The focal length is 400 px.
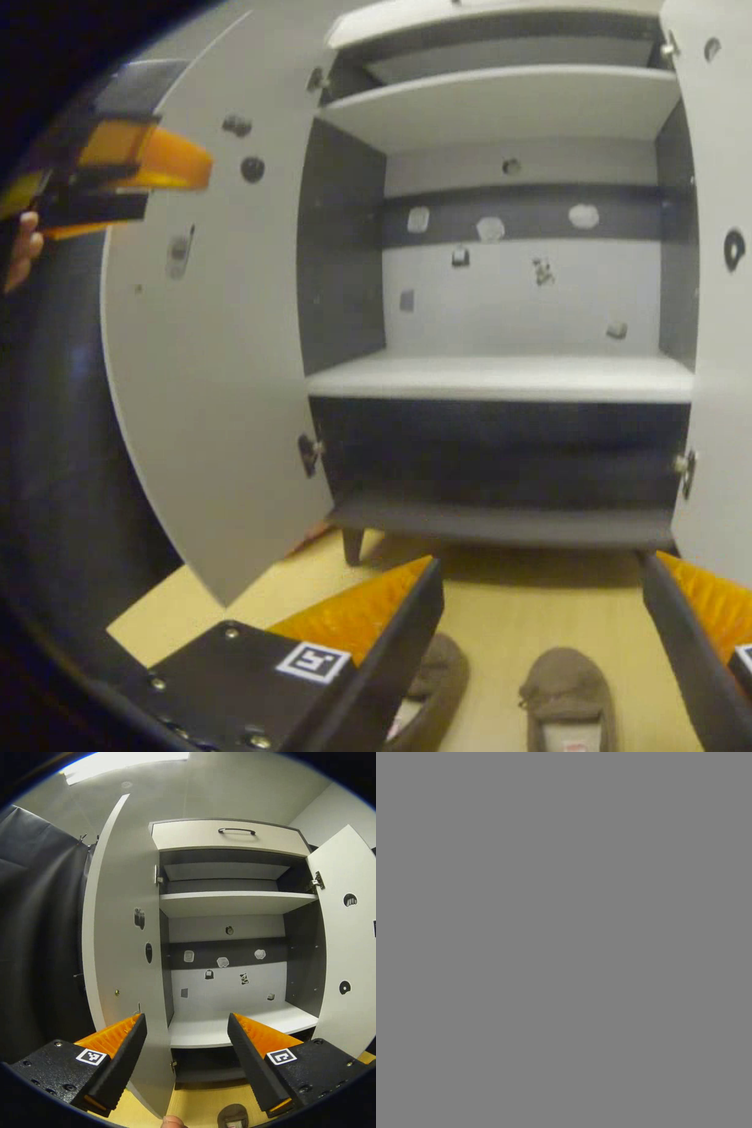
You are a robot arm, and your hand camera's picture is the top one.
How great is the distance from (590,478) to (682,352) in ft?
0.815

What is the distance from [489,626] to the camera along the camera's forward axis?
38.4 centimetres

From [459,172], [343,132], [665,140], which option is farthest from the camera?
[459,172]

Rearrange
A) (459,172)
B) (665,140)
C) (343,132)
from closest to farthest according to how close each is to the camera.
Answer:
(665,140) → (343,132) → (459,172)

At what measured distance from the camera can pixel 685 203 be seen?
33.8 centimetres

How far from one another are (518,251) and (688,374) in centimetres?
36.7

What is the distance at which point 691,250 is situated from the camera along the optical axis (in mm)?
335

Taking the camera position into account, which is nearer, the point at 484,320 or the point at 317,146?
the point at 317,146

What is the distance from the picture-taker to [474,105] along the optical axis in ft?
1.466

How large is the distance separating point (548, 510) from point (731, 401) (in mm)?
291

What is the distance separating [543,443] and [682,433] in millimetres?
315

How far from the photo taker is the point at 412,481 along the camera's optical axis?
0.580 metres

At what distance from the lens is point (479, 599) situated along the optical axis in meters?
0.439

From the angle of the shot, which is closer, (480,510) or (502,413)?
(480,510)

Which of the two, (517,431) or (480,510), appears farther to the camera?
(517,431)

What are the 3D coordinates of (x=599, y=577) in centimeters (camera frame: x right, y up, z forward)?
(27.7, -31.8, 40.8)

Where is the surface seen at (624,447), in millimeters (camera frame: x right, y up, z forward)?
(409, -138, 554)

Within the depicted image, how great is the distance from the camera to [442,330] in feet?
2.289

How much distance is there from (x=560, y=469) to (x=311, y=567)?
442 millimetres

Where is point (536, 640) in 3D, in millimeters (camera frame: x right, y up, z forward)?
(150, -354, 339)

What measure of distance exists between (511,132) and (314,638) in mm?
732

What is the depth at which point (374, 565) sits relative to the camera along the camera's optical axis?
0.560 meters

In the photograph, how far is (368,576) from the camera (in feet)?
1.758
